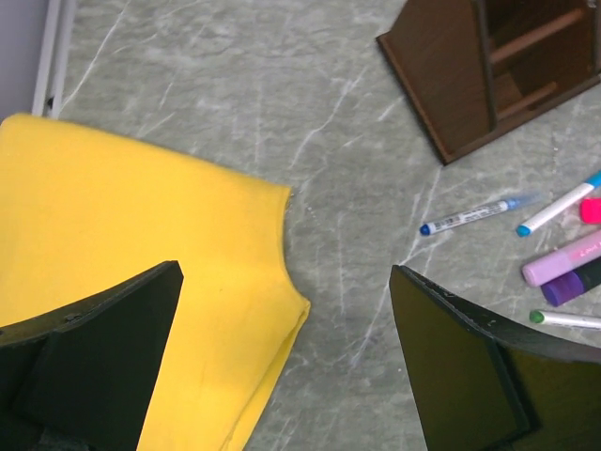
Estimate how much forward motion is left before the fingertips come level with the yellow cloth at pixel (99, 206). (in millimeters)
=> 134 mm.
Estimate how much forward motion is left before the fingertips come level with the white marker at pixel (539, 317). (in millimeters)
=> 86 mm.
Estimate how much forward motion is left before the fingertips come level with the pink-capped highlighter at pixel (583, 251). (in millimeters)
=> 138 mm.
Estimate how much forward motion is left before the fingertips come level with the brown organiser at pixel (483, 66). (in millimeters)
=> 179 mm.
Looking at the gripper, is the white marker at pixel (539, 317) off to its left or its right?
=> Right.
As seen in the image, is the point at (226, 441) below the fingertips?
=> Yes.
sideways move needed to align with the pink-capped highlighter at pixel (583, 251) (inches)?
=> Right: 11.5 in.
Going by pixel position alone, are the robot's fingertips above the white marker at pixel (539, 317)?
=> Yes.
